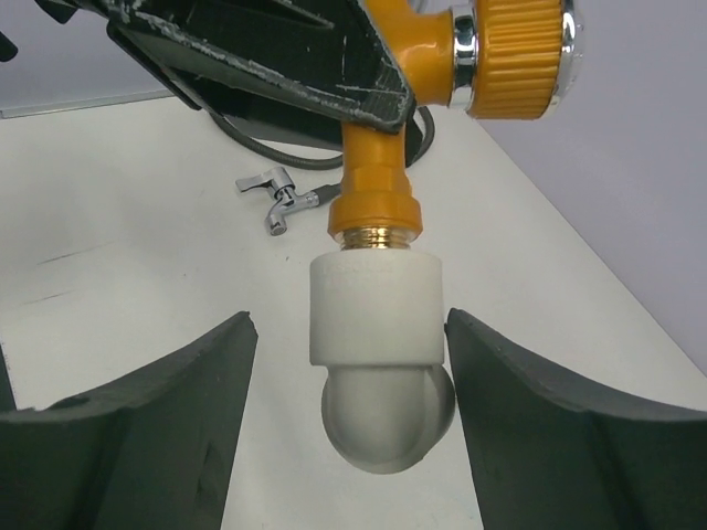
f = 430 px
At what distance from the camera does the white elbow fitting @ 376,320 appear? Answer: I'd estimate 4 inches.
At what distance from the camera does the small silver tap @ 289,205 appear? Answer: I'd estimate 20 inches.
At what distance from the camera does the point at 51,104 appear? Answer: I'd estimate 21 inches.
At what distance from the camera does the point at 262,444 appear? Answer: I'd estimate 15 inches.
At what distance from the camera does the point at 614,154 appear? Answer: I'd estimate 22 inches.
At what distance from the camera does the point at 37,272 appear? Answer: I'd estimate 16 inches.
